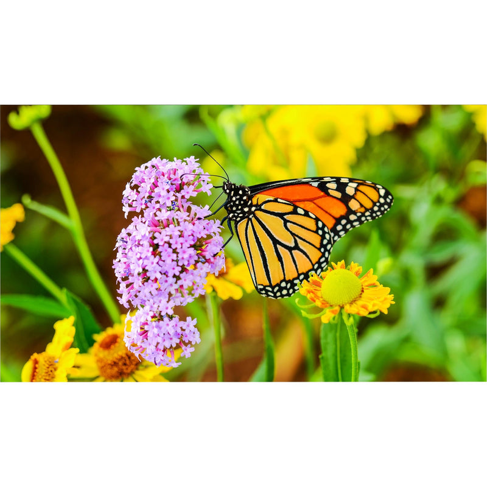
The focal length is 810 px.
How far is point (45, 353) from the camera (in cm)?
27.8
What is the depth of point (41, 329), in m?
0.292
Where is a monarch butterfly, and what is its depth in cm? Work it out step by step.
Position in the image: (296, 224)
Endpoints: (226, 242), (387, 191)
Span in pixels = √((387 − 226)² + (242 − 191)²) = 169 px
Physical span ≈ 5.8 cm
Depth = focal length × physical span / span in pixels = 810 × 5.8 / 169 = 27.8 cm
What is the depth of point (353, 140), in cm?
33.2
